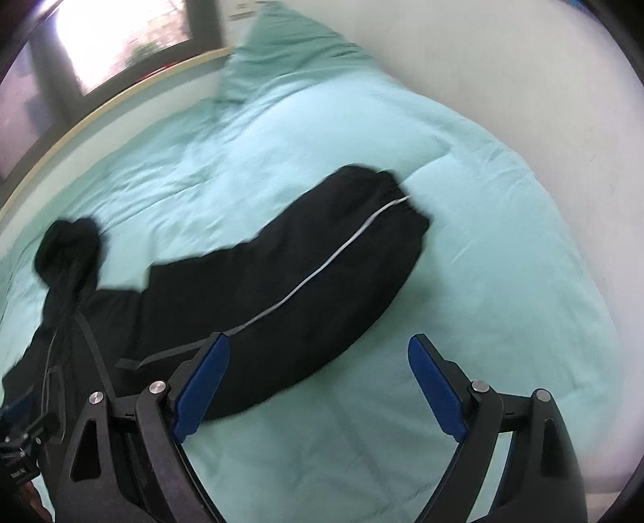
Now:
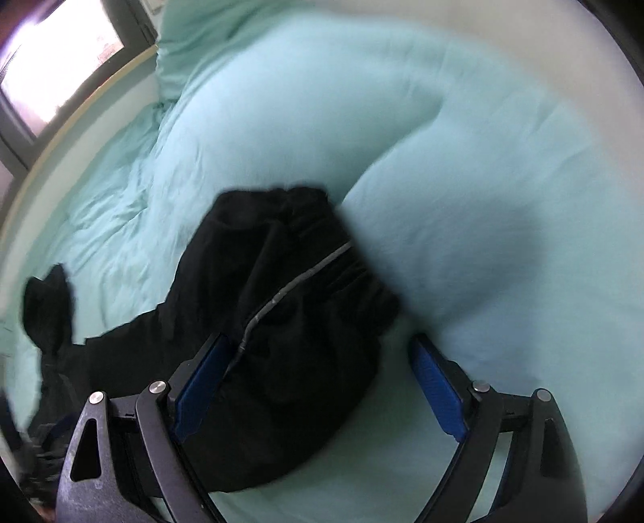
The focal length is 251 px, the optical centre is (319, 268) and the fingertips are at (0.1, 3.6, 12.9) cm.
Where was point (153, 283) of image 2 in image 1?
[227, 232]
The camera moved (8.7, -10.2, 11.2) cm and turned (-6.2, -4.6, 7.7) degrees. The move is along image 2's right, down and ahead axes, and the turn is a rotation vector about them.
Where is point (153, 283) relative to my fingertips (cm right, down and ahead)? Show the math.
In image 1: (227, 232)
Lens distortion: too large to triangulate
Estimated depth: about 27.1 cm
Right of the camera: about -21.5 cm
Down from the camera: about 1.9 cm
Offset = (right, down, depth) - fingertips = (-21.5, 1.9, 27.1) - (0.1, 3.6, 12.9) = (-21.6, -1.7, 14.2) cm
Between the fingers? no
